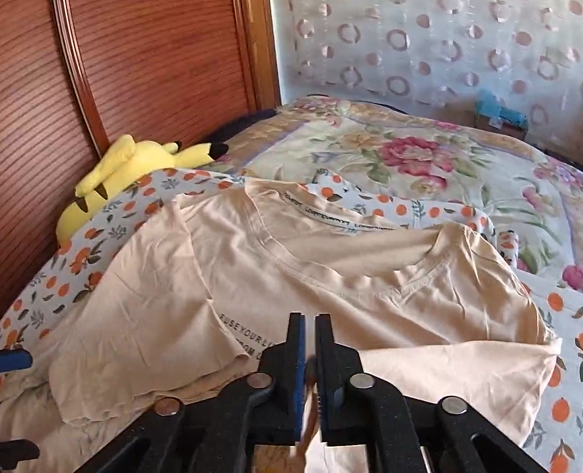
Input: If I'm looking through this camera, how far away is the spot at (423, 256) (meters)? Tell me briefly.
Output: 0.242 m from the camera.
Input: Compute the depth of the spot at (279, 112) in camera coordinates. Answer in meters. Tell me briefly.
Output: About 1.138 m.
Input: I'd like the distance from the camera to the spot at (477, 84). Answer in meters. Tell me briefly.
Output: Somewhere near 1.325 m.
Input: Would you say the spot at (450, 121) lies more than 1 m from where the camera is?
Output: Yes.
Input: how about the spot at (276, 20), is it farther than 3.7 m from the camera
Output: No.
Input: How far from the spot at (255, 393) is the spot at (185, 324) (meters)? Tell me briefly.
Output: Close to 0.168 m.
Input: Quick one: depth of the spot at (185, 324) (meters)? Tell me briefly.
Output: It's roughly 0.218 m from the lens.
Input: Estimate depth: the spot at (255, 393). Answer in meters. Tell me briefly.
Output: Around 0.070 m.
